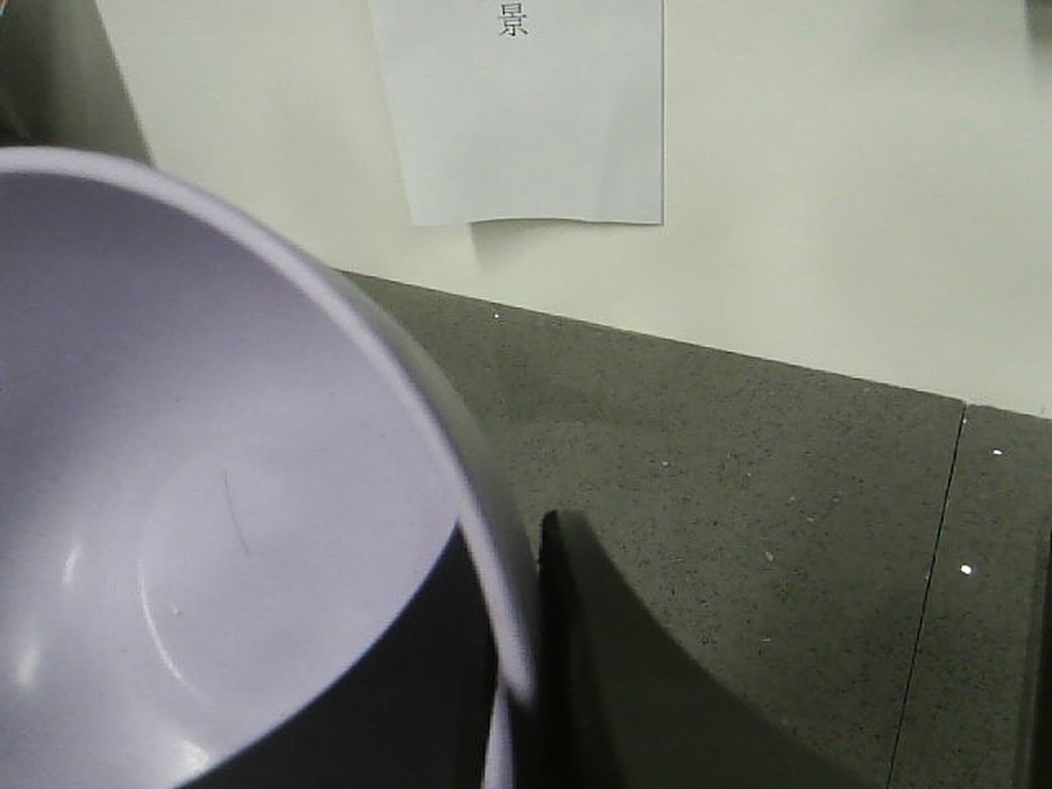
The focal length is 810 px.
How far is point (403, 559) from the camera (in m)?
0.14
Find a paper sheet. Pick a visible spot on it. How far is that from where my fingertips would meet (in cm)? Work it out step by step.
Where the fingertips would meet: at (527, 569), depth: about 12.0 cm
Paper sheet: at (523, 102), depth: about 60.7 cm
Ahead = object depth - fingertip depth = 60.7 - 12.0 = 48.7 cm
Right of the fingertips: about -0.2 cm
Down from the fingertips: about -22.9 cm
Total distance = sqrt(ahead^2 + right^2 + down^2) = sqrt(48.7^2 + (-0.2)^2 + (-22.9)^2) = 53.8 cm
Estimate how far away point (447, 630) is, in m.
0.08
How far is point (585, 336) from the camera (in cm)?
72.9
